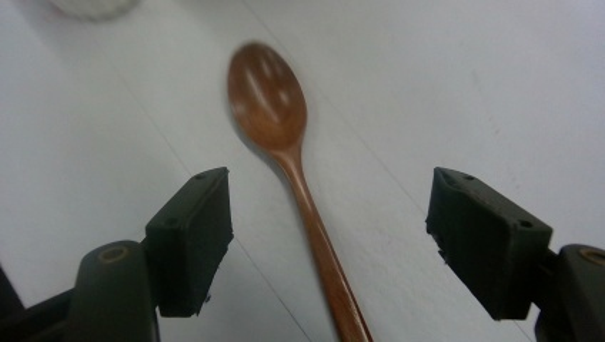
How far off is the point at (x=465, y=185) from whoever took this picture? 0.084 meters.
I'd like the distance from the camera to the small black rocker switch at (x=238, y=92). Not in frame.
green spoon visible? No.
